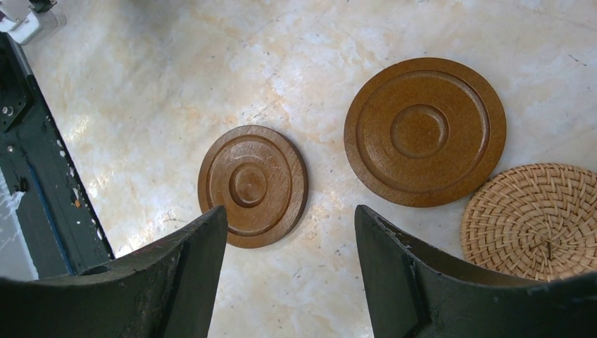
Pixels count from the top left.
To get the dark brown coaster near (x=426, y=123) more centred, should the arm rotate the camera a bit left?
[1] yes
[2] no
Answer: 2
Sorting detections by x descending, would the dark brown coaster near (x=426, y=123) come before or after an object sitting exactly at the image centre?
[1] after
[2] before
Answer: 2
